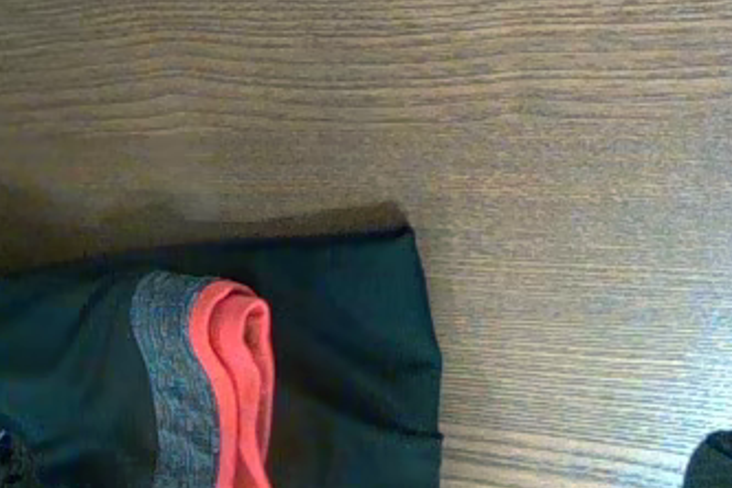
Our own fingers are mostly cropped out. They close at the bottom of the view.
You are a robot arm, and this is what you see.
how far left or right do the fingers have to go to be in line with the black garment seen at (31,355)
Use a full sentence.
Answer: Laterally, the black garment lies away from the gripper tips by 148mm left.
How far must the jaws travel forward to reach the level of the black garment? Use a full sentence.
Answer: In the pointing direction, the distance still to close between the jaws and the black garment is 195mm.
